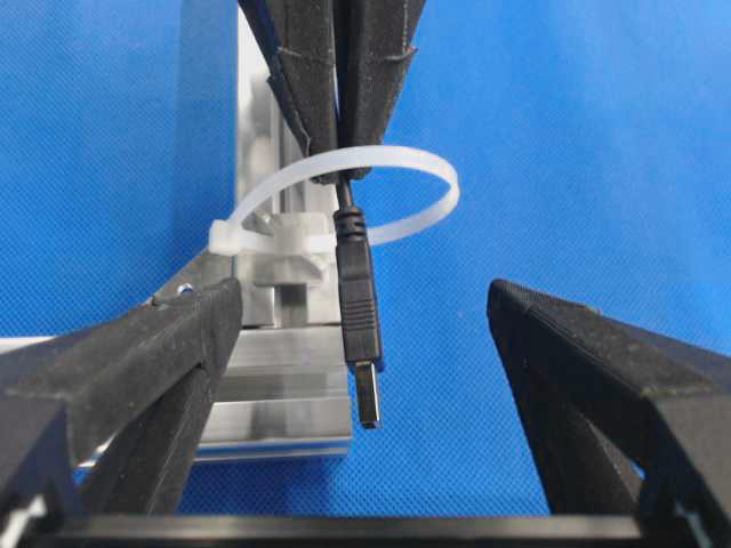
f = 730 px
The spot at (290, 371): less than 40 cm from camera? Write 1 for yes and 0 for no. 1
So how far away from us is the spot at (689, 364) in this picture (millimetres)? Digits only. 94
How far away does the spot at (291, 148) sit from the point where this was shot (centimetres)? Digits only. 20.5
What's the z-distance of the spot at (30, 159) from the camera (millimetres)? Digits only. 229
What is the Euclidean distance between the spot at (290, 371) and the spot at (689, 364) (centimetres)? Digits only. 10.8
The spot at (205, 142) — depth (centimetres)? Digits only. 23.6
